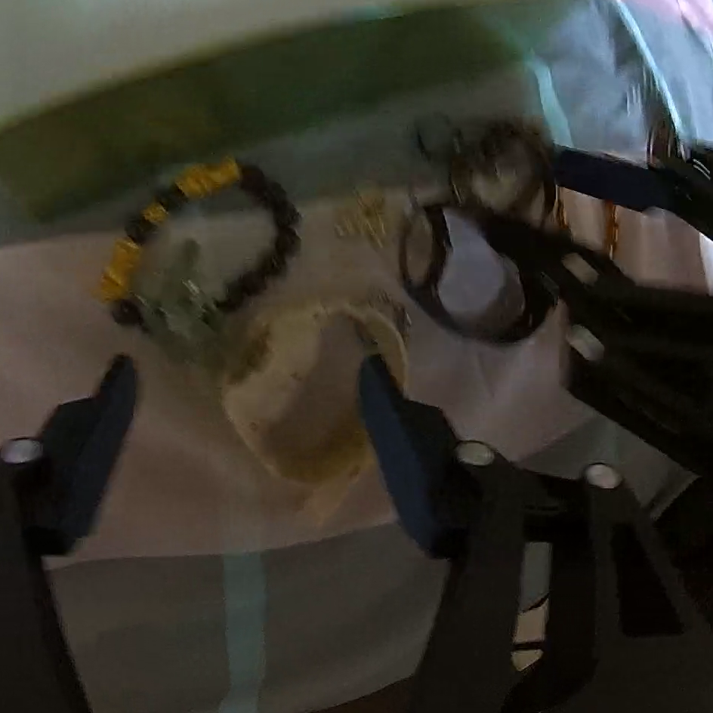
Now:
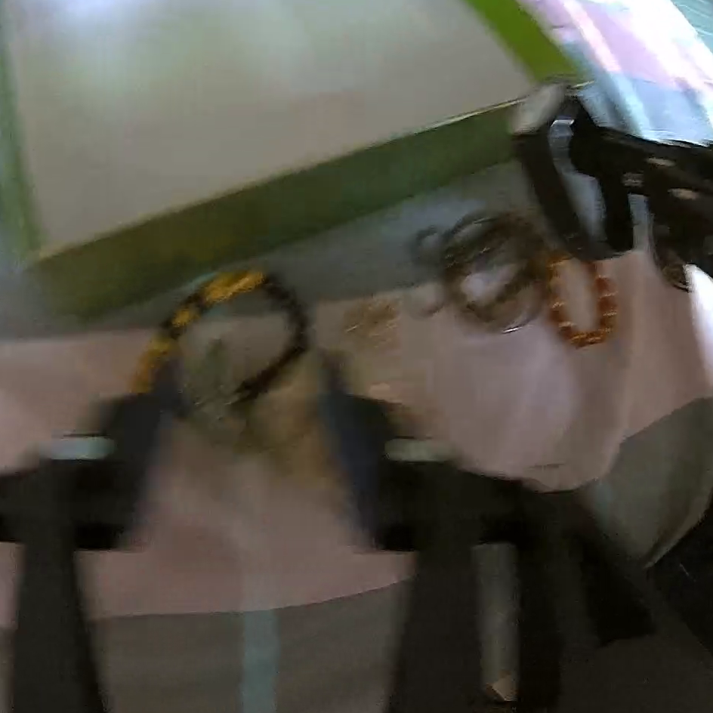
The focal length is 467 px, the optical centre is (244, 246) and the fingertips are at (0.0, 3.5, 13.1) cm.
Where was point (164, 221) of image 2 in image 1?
[125, 90]
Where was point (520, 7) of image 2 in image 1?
out of view
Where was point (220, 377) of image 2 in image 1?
[192, 283]
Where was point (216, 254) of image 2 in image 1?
[192, 144]
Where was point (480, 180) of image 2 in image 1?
[485, 80]
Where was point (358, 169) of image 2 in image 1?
[348, 51]
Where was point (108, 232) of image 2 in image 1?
[61, 98]
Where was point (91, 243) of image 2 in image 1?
[43, 115]
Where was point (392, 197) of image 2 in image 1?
[388, 89]
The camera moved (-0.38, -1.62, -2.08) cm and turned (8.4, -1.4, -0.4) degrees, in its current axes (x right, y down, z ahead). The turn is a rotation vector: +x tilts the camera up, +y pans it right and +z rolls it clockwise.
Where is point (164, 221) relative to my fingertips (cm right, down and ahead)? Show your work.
Match in image 1: (125, 90)
Lens distortion: too large to triangulate
Depth by eye ≈ 13.8 cm
Right of the camera = (x - centre x) * depth / focal length = (164 - 244) * 13.8 / 467 = -2.4 cm
Down from the camera = (y - centre y) * depth / focal length = (221 - 246) * 13.8 / 467 = -0.7 cm
From the fingertips = (right, down, depth) - fingertips = (-2.4, -0.7, 13.8) - (0.0, 3.5, 13.1) = (-2.4, -4.2, 0.7) cm
Between the fingers? no
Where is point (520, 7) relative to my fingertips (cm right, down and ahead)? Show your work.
Match in image 1: out of view, so can't triangulate
Depth by eye ≈ 20.9 cm
Right of the camera ≈ 15.9 cm
Down from the camera ≈ -13.8 cm
From the fingertips = (right, down, depth) - fingertips = (15.9, -13.8, 20.9) - (0.0, 3.5, 13.1) = (15.9, -17.3, 7.8) cm
Between the fingers? no
